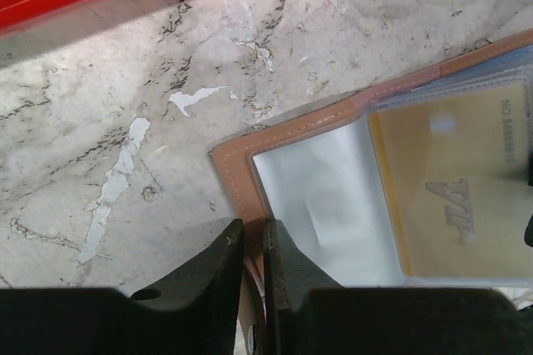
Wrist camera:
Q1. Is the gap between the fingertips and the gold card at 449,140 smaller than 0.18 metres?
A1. Yes.

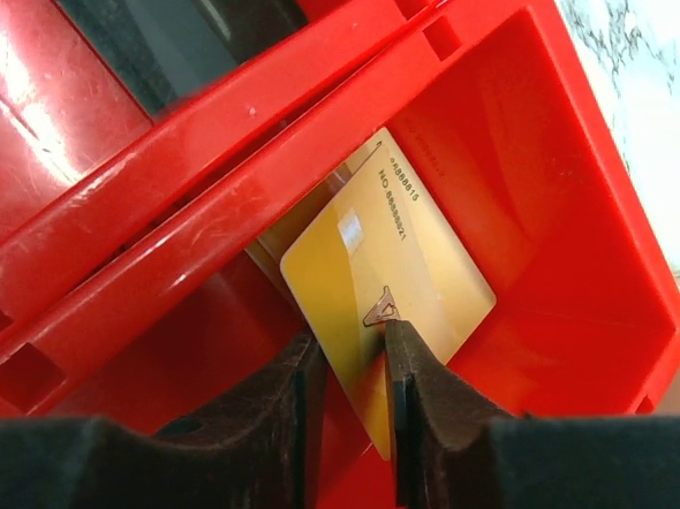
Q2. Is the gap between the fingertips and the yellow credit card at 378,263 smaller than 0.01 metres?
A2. No.

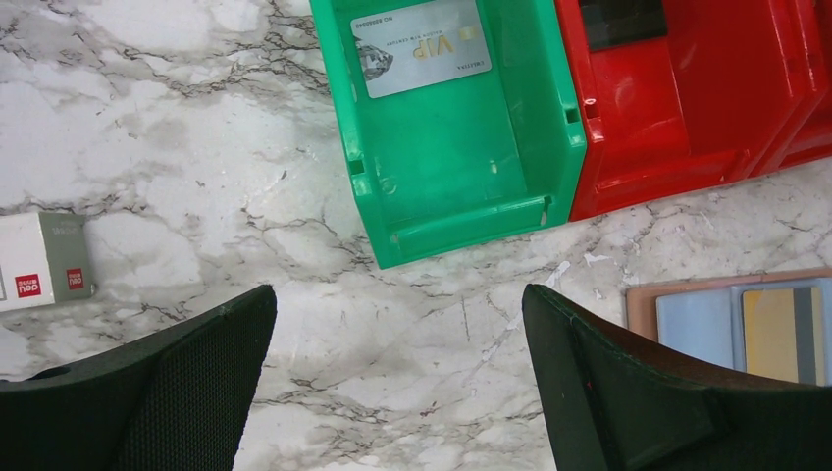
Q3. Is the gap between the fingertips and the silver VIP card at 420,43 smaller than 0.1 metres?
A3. No.

